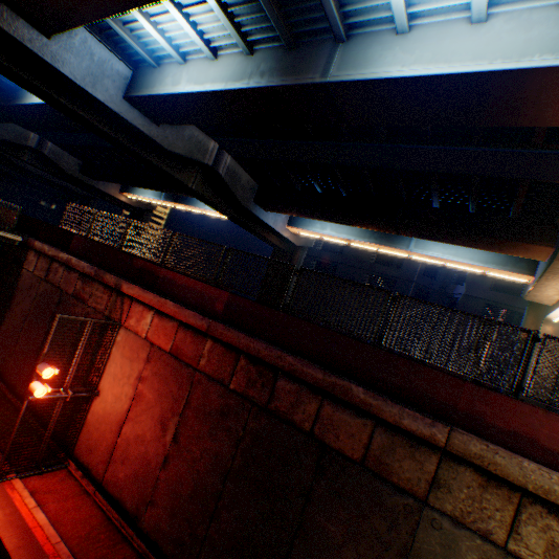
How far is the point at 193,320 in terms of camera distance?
31.0ft

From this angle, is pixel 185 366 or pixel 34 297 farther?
pixel 34 297

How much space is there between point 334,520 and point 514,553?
9.81ft

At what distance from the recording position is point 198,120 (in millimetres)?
15241

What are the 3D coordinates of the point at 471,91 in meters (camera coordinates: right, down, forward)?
(4.74, -4.64, 8.64)

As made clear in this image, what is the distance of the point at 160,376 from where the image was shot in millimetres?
9806

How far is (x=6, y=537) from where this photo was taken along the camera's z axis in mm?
7458

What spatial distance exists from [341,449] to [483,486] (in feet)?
8.09

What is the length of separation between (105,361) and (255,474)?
21.8 feet

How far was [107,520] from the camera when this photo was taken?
9.04 metres

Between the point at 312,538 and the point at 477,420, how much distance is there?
4104 millimetres

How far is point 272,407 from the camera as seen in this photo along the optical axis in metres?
7.88

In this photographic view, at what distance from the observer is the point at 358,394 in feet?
22.6

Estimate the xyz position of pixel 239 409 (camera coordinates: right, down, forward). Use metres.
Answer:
(-1.03, 3.30, 8.33)

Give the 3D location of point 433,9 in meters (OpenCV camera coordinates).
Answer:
(3.76, -6.58, 8.53)

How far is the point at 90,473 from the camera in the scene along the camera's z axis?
10.3 meters

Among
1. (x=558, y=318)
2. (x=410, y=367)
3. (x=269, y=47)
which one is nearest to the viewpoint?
(x=410, y=367)

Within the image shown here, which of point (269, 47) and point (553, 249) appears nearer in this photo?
point (269, 47)

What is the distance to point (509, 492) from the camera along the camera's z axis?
5602 millimetres

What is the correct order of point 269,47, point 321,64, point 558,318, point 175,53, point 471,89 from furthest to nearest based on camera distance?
point 558,318 → point 175,53 → point 269,47 → point 321,64 → point 471,89

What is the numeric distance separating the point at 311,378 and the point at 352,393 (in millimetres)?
941

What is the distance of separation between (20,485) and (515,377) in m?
12.6
